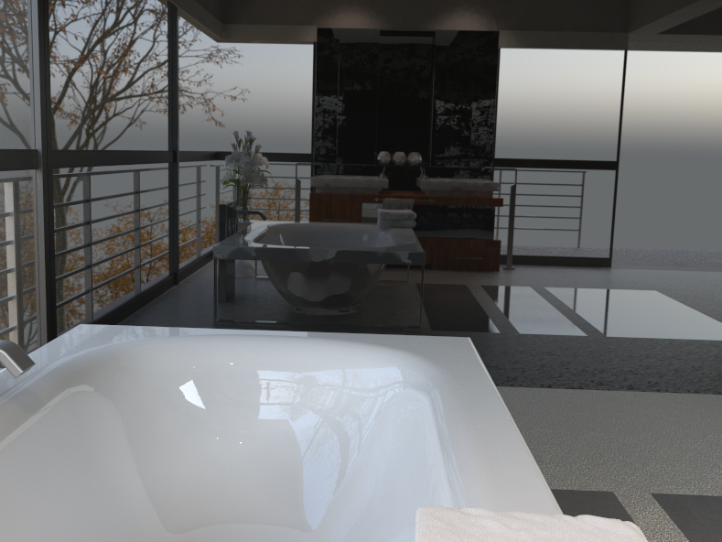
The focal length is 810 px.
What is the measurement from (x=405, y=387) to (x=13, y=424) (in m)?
1.05

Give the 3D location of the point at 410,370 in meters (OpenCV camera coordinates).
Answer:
(0.14, 0.29, 2.38)

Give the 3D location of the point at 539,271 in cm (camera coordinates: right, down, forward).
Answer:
(84, 0, 387)

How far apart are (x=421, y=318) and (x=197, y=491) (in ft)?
5.76

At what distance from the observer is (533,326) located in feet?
12.8

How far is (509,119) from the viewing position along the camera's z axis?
3.77m

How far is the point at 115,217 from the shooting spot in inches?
152

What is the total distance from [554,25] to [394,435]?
2.26m

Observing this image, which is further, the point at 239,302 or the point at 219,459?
the point at 239,302

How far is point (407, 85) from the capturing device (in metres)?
3.76

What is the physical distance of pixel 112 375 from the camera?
236cm

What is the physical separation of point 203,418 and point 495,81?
2.13 m

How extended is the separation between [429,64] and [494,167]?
56 centimetres

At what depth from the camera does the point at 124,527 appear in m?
2.12

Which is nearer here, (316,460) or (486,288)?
(316,460)

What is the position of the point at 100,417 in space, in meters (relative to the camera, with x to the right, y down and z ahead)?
(-0.73, 0.41, 2.26)

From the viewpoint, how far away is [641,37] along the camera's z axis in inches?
146

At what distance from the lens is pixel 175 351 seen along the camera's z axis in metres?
2.53

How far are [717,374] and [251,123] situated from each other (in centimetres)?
252

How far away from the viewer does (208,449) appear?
2.48m
